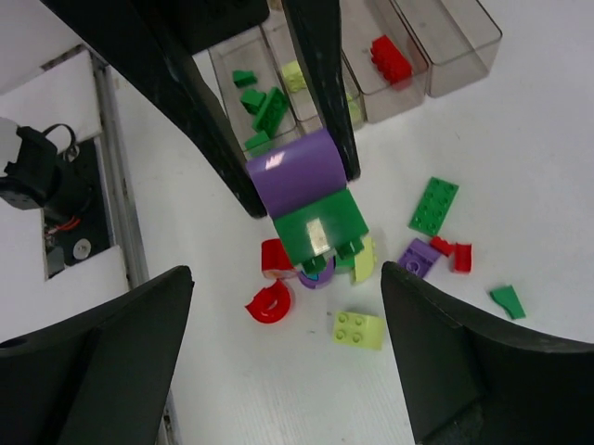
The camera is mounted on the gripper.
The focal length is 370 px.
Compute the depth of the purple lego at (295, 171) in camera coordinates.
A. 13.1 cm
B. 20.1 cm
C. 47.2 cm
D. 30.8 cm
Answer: A.
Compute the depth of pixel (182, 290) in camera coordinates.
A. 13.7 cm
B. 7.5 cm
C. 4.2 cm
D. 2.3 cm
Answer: A.
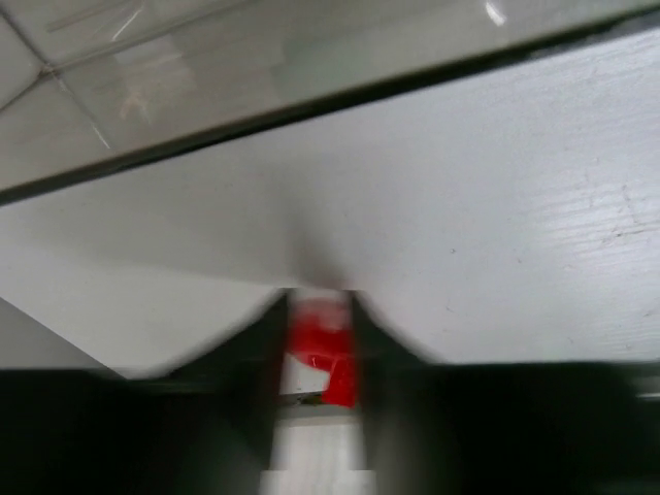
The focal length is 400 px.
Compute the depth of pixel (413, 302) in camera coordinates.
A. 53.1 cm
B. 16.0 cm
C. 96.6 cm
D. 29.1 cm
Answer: B.
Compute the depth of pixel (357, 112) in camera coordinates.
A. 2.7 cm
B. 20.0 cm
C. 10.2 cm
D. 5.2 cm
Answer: C.
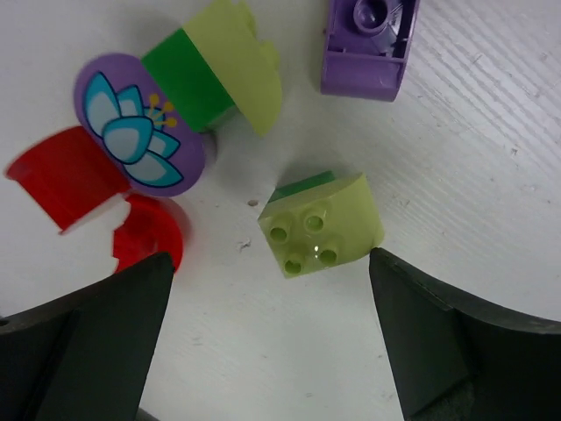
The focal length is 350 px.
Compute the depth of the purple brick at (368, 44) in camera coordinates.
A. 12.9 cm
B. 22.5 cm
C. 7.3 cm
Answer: A.
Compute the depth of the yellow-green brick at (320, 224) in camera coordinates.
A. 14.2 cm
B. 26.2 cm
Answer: A.
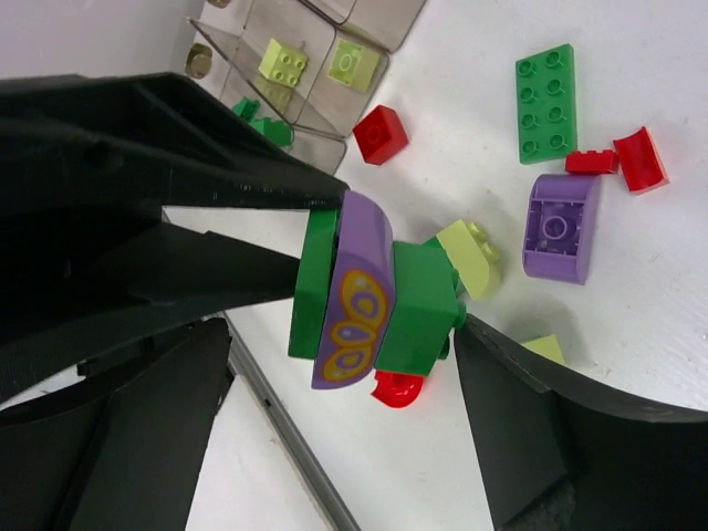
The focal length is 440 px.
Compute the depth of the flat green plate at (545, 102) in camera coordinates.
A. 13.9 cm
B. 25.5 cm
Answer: B.
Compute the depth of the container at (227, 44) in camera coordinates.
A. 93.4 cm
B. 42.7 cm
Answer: B.
